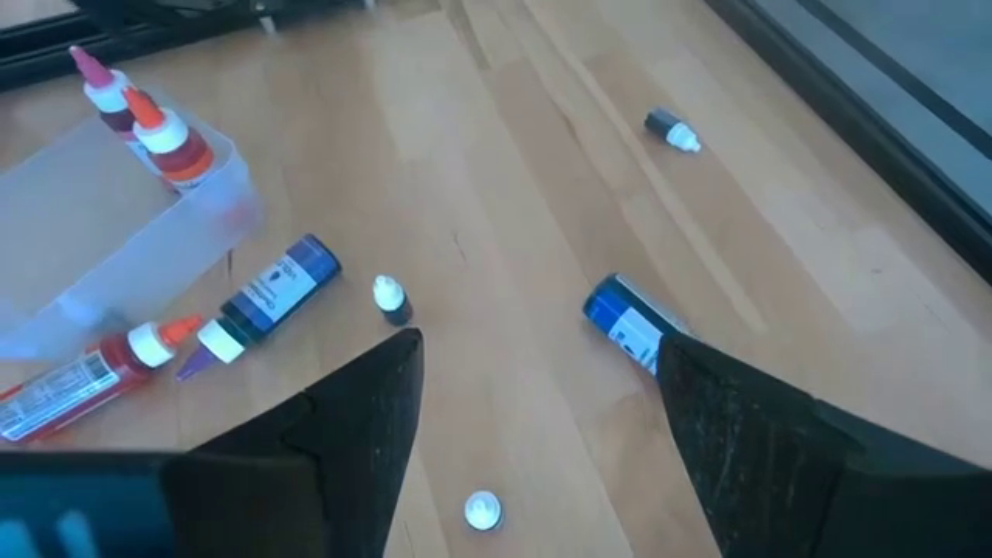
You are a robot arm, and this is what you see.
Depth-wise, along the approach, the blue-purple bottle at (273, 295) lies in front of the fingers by 8 in.
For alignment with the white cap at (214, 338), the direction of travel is left.
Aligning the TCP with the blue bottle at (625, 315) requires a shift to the right.
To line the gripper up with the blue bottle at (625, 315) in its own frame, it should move 3 in to the right and 3 in down.
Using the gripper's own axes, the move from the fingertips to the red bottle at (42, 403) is 11 in to the left, 5 in down and 6 in forward.
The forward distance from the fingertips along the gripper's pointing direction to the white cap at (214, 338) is 7 in.
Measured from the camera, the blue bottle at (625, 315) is 12 in away.
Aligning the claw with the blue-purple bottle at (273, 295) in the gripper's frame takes 6 in to the left and 3 in down.
